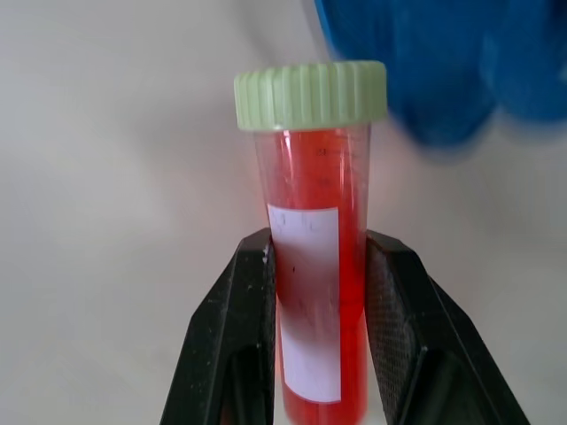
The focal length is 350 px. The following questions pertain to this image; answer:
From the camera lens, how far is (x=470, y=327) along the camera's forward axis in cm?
6.4

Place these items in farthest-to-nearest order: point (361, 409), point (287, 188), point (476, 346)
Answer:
point (361, 409)
point (287, 188)
point (476, 346)

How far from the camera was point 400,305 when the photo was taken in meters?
0.07

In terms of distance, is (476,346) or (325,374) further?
(325,374)

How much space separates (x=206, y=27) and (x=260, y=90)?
1.39 inches

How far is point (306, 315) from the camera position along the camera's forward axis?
9.0cm

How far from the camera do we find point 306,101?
7.2 cm

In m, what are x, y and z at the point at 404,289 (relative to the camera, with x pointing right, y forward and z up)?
(0.024, 0.070, -0.015)

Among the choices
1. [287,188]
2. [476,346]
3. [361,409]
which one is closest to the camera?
[476,346]

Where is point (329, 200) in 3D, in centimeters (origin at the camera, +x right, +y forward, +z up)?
(1.0, 8.0, 0.3)

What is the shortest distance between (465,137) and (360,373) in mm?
79

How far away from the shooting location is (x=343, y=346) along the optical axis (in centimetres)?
9.2

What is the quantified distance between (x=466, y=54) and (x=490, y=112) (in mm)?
21

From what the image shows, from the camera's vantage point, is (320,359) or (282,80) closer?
(282,80)

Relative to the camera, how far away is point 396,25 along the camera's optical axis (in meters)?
0.09

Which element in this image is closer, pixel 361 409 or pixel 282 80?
pixel 282 80

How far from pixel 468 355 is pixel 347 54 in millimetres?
79

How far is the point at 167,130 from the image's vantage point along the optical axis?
0.10 meters

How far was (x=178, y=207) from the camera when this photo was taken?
10.0 centimetres

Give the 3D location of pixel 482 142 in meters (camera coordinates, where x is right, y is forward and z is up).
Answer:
(0.065, 0.113, 0.023)

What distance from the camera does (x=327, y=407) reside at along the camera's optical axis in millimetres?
99

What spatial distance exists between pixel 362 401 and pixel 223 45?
0.11 meters

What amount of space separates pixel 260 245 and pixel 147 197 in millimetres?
41
